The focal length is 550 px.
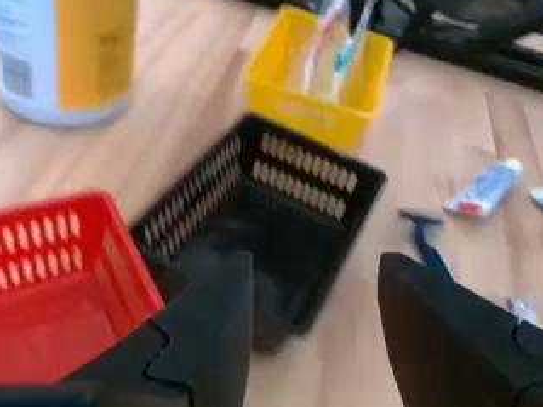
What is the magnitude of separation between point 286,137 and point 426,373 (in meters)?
0.33

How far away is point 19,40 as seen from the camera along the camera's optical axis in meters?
0.37

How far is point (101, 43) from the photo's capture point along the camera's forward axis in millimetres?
388

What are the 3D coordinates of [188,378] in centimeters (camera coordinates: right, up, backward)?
(-0.9, -1.9, -6.2)

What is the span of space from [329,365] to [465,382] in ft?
0.88

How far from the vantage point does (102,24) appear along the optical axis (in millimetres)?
380

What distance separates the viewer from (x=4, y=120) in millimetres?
417

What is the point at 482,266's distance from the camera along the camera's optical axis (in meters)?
0.42

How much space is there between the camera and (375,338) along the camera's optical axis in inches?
13.75

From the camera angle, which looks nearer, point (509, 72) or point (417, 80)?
point (417, 80)

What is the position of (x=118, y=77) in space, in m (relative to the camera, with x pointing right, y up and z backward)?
(-0.119, 0.098, -0.424)

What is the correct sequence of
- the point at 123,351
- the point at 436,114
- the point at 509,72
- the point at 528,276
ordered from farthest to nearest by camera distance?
the point at 509,72 → the point at 436,114 → the point at 528,276 → the point at 123,351

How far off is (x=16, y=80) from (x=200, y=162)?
15.6 cm

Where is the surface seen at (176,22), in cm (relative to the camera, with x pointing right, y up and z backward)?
(-10.3, 19.5, -58.7)

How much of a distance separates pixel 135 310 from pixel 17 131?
21.0cm

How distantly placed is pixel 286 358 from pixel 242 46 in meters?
0.37

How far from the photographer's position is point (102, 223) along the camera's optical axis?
1.010 feet

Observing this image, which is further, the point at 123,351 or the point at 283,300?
the point at 283,300

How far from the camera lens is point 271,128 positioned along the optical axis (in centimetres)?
40.7

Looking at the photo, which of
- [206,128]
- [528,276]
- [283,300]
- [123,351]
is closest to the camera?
[123,351]

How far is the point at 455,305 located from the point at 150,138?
1.266ft

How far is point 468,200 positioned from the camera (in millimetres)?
448
